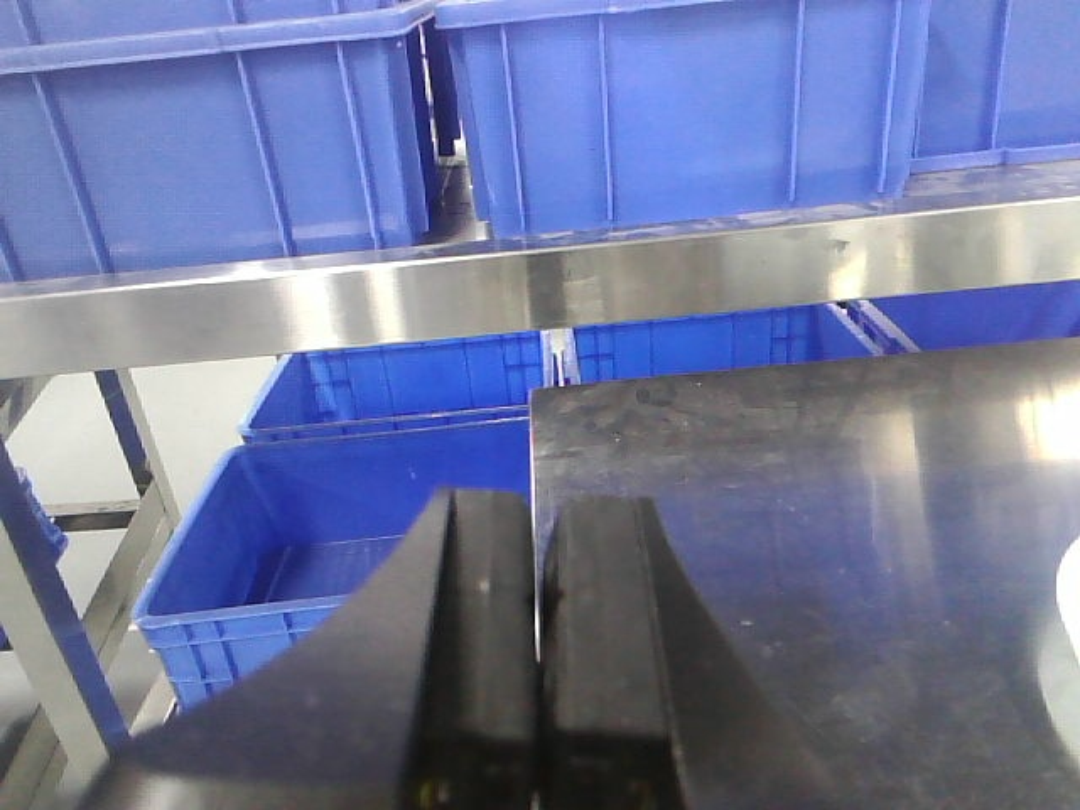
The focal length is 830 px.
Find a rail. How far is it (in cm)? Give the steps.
Location: (508, 296)
Endpoints: (536, 248), (543, 327)
Size in the image = sqrt((543 - 536)^2 + (327 - 248)^2) = 79 px
True size ≈ 5.6 cm
Depth = focal length * true size / size in the image = 830 * 5.6 / 79 = 58.8 cm
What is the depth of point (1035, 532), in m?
0.419
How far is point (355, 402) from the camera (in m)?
1.489
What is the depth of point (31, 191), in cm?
59.7
